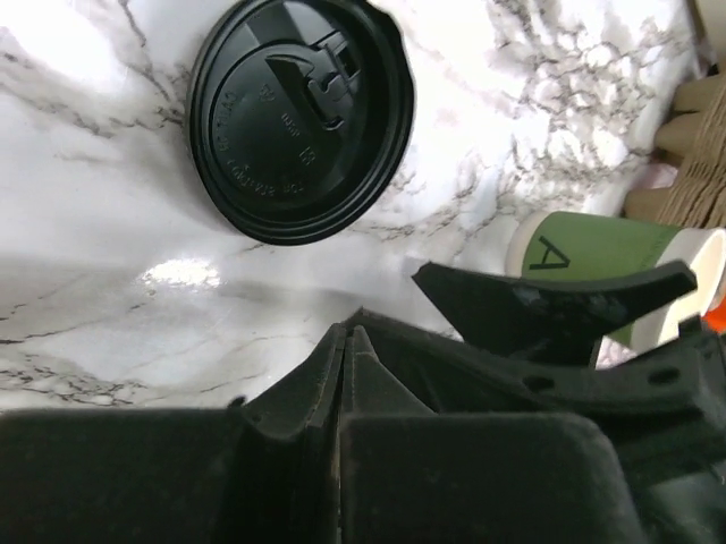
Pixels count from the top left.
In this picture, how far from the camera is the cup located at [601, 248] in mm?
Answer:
Approximately 270 mm.
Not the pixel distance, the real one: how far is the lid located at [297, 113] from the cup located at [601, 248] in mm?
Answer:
Approximately 204 mm.
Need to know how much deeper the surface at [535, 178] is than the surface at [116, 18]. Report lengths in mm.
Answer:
Approximately 179 mm.
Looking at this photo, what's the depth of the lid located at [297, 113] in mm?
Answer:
Approximately 168 mm.
